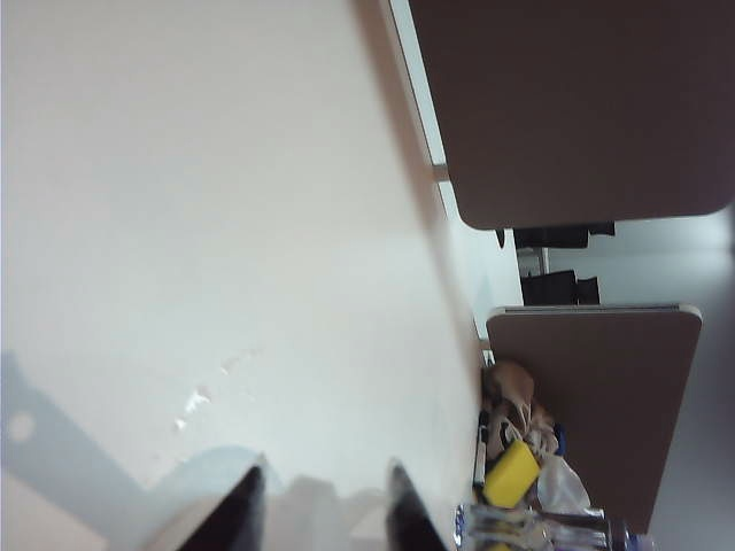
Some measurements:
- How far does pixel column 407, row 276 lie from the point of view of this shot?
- 52.6 centimeters.
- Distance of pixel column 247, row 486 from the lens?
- 24.5 centimeters.
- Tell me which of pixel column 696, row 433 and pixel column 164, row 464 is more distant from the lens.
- Pixel column 696, row 433.
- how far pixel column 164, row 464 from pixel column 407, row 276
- 35.2 centimeters.
